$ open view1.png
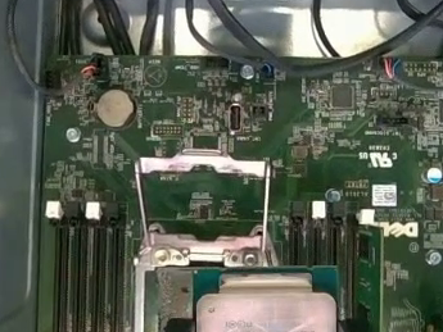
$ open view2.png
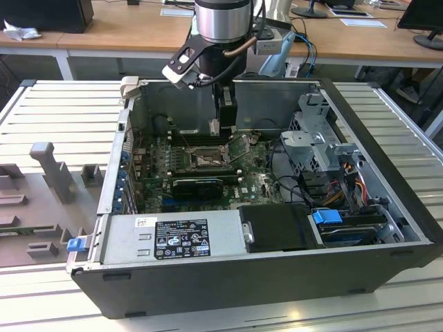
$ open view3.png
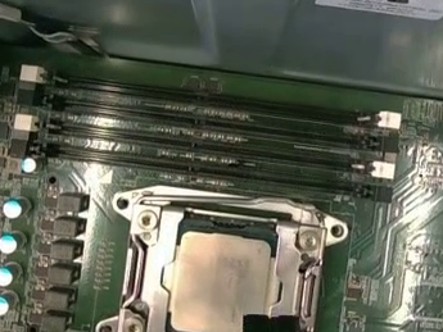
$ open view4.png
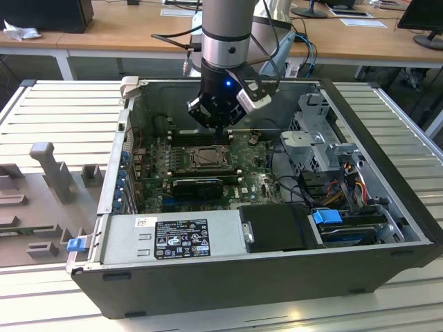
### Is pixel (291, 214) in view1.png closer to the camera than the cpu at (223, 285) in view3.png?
No.

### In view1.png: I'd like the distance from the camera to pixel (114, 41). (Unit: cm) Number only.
28.8

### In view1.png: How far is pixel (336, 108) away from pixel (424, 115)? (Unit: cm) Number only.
4.7

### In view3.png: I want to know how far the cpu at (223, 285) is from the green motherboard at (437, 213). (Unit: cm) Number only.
9.8

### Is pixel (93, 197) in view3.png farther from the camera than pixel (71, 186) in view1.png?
No.

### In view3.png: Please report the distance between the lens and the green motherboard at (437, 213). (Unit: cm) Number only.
22.1

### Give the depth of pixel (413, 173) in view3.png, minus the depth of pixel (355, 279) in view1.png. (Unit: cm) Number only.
-4.0

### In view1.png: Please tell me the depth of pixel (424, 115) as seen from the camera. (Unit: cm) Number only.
27.0

